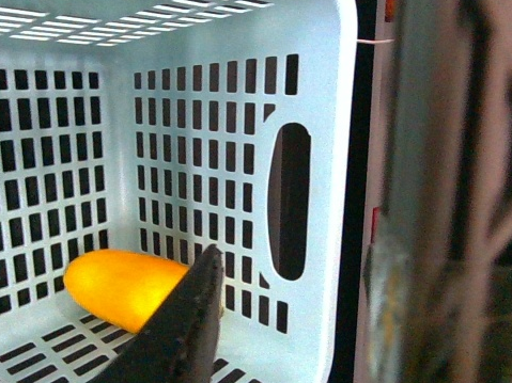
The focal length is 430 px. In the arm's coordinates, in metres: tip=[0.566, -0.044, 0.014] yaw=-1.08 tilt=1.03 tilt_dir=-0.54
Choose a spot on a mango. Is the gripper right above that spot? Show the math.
Mango: pixel (119, 284)
Spot straight below the gripper: left of the image
Error right in the image ≈ 0.105 m
Error up in the image ≈ -0.072 m
Image right, in the arm's axes = (cos(yaw), sin(yaw)) = (cos(-1.08), sin(-1.08)) = (0.471, -0.882)
Image up, in the arm's axes = (-sin(yaw), cos(yaw)) = (0.882, 0.471)
Move = error right × image right + error up × image up = 0.105 × (0.471, -0.882) + (-0.072) × (0.882, 0.471) = (-0.014, -0.127) m
New position = tip + move = (0.566, -0.044) + (-0.014, -0.127) = (0.552, -0.171) m
Distance to move = √((-0.014)² + (-0.127)²) = 0.128 m
Lined up (within 0.02 m)? 0.128 ≥ 0.02, so no
